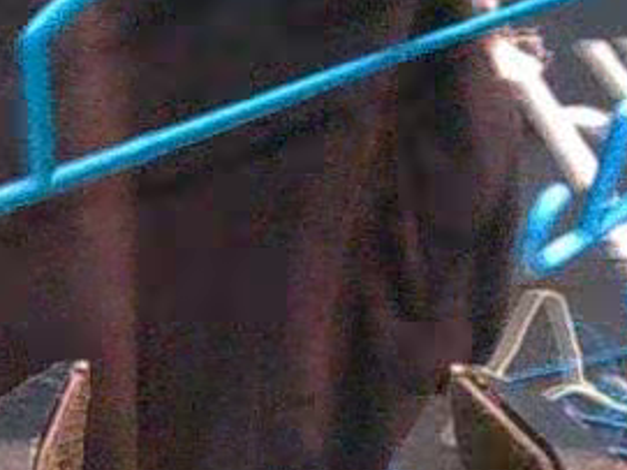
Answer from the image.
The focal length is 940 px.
Query: Judging by depth only, is the surface at 54,186 nearer to the viewer than the surface at 482,77?
Options: No | Yes
Result: Yes
Query: I'd like the distance from the camera to the surface at 220,12.
Options: 171 mm | 439 mm | 702 mm | 274 mm
Result: 274 mm
Query: In three-dimensional space, how far apart are the surface at 496,89 and the surface at 54,186?
Options: 360 mm | 184 mm
Result: 184 mm
